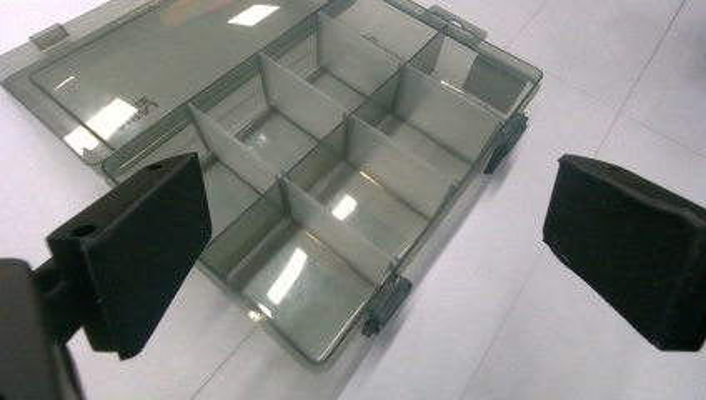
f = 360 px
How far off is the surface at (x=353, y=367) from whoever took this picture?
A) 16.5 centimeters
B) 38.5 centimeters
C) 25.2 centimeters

A)

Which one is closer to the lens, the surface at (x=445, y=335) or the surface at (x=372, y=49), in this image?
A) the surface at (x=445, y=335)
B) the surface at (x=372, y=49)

A)

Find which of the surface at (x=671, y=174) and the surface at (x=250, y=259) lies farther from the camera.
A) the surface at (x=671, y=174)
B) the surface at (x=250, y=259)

A)

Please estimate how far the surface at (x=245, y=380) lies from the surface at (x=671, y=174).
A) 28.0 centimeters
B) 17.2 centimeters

A)

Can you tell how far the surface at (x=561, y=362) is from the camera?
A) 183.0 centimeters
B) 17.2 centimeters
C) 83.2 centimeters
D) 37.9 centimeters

B)

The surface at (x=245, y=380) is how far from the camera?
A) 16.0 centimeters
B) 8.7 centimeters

A)

